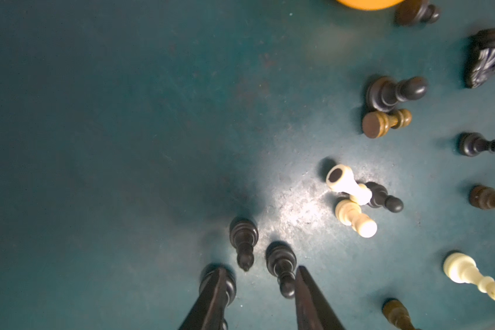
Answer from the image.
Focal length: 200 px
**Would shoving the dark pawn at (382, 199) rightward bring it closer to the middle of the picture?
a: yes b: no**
b

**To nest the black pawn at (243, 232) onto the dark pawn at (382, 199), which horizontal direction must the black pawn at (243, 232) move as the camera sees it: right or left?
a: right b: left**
a

